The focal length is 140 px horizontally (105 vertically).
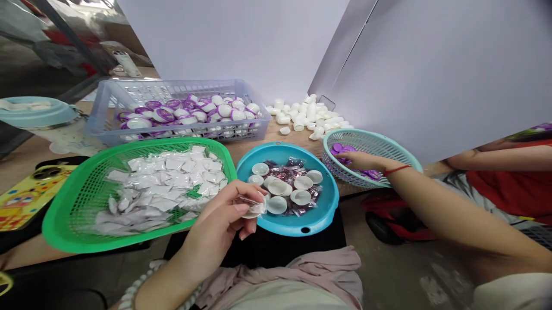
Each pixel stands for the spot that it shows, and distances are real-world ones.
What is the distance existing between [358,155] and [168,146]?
1.644 ft

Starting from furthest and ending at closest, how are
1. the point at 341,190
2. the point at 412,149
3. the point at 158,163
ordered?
the point at 412,149
the point at 341,190
the point at 158,163

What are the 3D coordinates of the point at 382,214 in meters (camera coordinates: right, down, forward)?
(0.846, 0.612, 1.063)

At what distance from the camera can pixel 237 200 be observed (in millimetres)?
169

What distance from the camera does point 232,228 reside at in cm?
18.4

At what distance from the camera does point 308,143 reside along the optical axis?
54.7cm

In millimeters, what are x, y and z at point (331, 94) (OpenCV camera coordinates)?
(338, -489, 797)

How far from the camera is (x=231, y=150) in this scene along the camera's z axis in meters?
0.484

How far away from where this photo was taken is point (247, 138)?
1.662 feet

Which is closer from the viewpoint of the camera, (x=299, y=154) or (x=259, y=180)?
(x=259, y=180)

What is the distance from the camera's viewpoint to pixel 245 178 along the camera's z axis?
0.341m

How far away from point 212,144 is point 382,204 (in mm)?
1378

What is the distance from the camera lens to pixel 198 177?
1.123 ft

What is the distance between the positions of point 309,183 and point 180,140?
35.5cm

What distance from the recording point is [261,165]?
37.2 centimetres

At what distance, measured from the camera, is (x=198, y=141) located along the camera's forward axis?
1.152ft

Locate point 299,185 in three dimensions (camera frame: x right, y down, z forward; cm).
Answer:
(6.3, 9.7, 34.1)

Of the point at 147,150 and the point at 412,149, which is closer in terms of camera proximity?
the point at 147,150

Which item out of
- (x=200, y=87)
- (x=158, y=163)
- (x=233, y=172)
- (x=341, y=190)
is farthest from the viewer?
(x=200, y=87)

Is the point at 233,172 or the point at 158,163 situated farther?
the point at 158,163

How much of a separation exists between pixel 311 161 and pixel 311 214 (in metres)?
0.177

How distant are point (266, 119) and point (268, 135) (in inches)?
5.67

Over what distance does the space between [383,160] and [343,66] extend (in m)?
0.630
